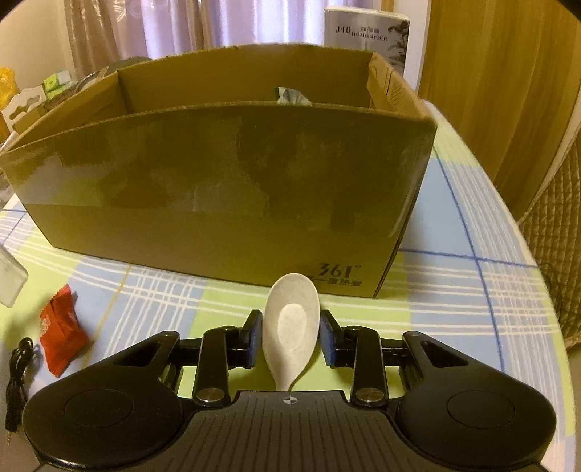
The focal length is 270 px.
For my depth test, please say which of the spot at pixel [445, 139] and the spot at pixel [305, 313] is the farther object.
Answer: the spot at pixel [445, 139]
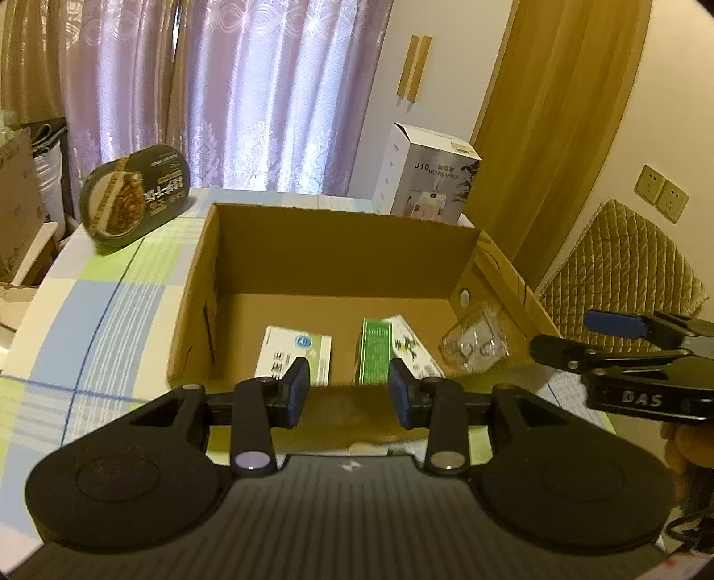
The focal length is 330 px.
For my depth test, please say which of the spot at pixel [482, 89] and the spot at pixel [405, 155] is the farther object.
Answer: the spot at pixel [482, 89]
